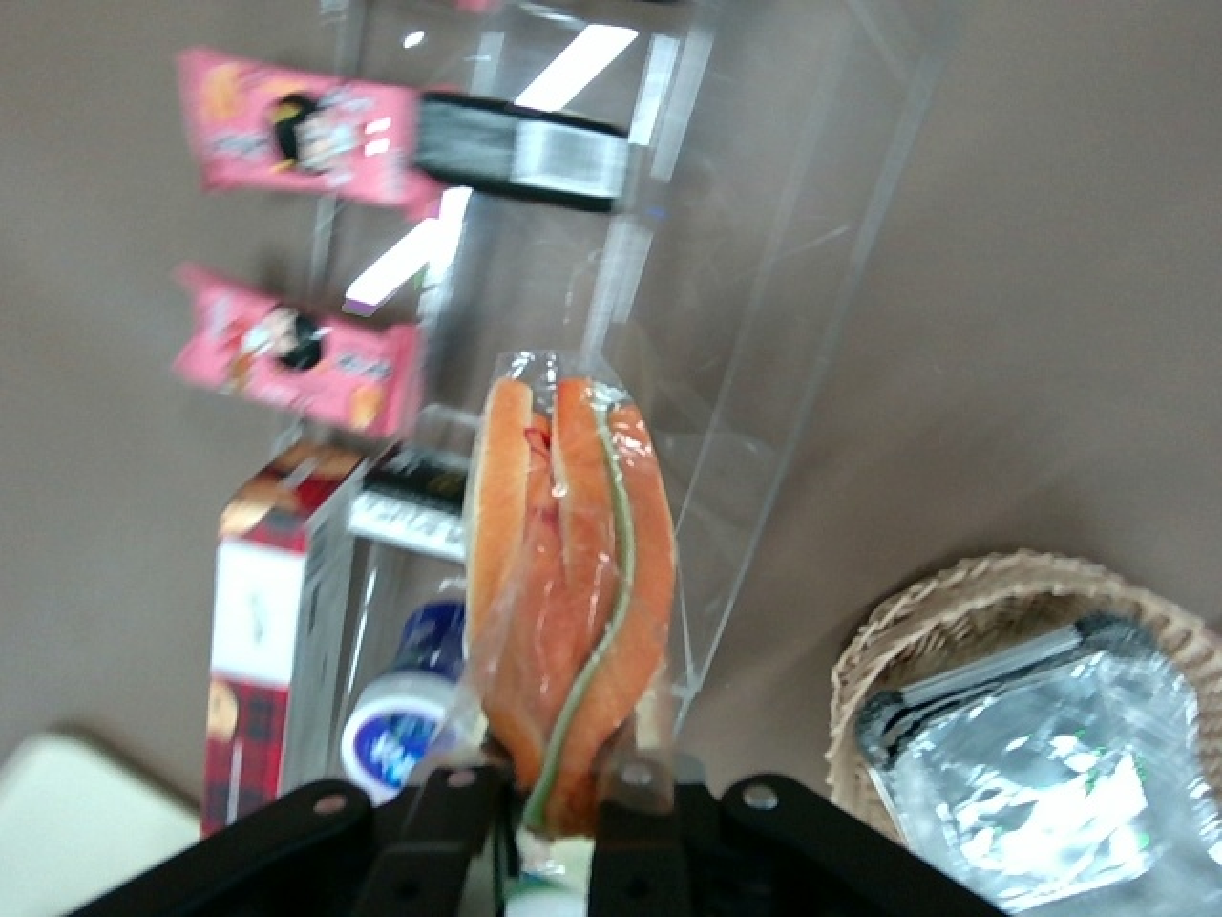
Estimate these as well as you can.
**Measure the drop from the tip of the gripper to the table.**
28 cm

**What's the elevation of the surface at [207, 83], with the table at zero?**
7 cm

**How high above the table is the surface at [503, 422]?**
26 cm

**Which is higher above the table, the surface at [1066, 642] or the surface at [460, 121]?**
the surface at [460, 121]

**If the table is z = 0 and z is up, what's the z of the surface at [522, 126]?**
14 cm

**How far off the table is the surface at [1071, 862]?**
5 cm

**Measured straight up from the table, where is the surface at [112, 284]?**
0 cm

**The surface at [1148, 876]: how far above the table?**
5 cm

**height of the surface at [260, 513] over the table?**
11 cm

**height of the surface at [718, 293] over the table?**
0 cm

